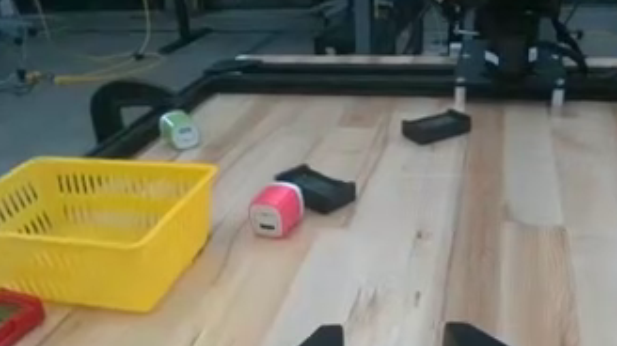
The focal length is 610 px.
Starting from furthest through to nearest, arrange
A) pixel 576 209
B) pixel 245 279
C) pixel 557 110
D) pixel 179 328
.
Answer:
pixel 557 110 → pixel 576 209 → pixel 245 279 → pixel 179 328

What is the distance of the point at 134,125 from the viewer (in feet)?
2.15

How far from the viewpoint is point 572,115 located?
2.142ft

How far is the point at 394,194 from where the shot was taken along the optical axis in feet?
1.66

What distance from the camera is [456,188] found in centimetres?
50.9

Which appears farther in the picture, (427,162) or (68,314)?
(427,162)

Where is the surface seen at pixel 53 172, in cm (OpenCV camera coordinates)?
(-19.1, 0.1, 47.3)

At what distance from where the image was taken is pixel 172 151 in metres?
0.63

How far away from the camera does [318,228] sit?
46.3 centimetres

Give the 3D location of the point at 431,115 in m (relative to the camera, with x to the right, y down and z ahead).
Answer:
(0.128, -0.058, 0.636)

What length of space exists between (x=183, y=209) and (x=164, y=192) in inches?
2.43

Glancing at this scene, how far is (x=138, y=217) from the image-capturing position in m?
0.46

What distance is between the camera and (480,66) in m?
0.74

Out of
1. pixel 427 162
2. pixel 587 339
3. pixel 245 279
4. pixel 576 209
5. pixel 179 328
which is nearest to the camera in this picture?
pixel 587 339

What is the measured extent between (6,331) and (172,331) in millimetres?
96

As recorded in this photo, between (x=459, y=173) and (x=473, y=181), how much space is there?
0.02 m

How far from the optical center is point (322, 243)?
1.451ft

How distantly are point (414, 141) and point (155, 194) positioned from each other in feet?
0.89

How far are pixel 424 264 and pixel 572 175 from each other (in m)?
0.19

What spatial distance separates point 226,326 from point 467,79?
1.578 feet

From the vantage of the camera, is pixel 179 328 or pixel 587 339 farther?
pixel 179 328

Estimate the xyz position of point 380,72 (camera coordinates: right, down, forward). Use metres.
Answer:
(0.097, -0.131, 0.823)

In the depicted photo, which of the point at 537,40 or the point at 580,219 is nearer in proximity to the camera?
the point at 580,219
